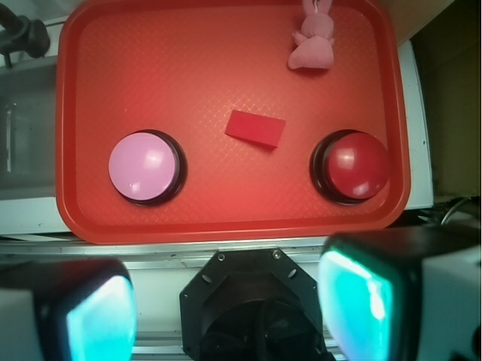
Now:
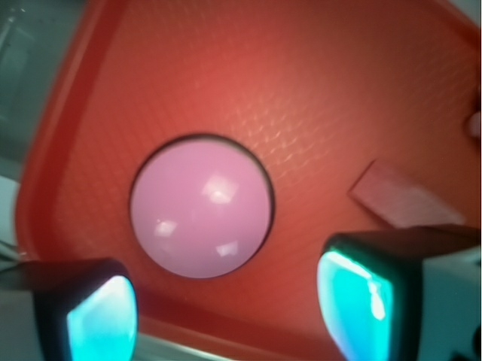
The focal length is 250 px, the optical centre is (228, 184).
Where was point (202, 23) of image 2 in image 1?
[116, 77]
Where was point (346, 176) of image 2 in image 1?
[221, 124]
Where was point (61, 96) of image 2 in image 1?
[60, 141]
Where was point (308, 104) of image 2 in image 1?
[186, 95]
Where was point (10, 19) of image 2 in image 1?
[9, 112]
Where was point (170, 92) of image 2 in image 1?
[113, 119]
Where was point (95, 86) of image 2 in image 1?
[75, 131]
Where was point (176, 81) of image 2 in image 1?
[114, 112]
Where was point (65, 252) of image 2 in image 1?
[91, 221]
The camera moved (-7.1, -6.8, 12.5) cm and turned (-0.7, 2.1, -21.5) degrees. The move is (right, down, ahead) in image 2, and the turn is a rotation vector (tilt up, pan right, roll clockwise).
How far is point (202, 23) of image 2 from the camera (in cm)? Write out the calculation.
Match in image 1: (116, 77)
Lens distortion: too large to triangulate
Estimated depth ≈ 15.9 cm
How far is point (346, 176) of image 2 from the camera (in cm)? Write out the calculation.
Match in image 1: (221, 124)
Lens distortion: small
Without the rotation = (221, 124) rotated by (0.7, -2.1, 21.5) degrees = (235, 121)
Disparity in x = 235 - 346 = -111 px
Pixels from centre = 235 - 228 = 7 px
Depth = (focal length × move right - pixels from centre × move ahead) / disparity = (250 × (-7.1) - 7 × 12.5) / (-111) = (-1775 - 87.5) / (-111) = -1862.5 / (-111) = 16.8 cm
